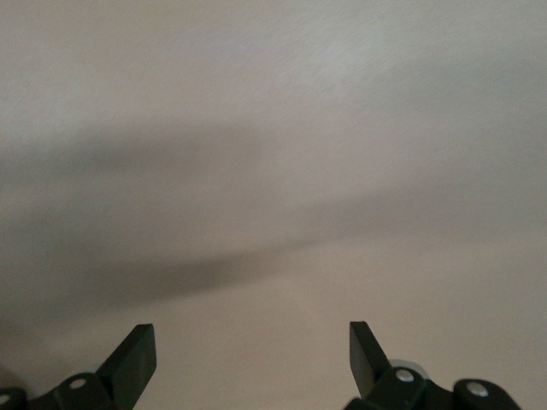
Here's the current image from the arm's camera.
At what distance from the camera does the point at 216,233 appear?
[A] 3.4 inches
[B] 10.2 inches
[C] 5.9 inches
[B]
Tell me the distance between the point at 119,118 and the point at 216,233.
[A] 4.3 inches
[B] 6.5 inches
[A]
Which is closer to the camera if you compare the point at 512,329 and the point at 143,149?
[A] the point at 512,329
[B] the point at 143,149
[B]
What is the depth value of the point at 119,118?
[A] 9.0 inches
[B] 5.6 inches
[A]
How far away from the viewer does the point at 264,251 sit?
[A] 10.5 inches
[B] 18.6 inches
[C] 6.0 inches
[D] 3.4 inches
[A]
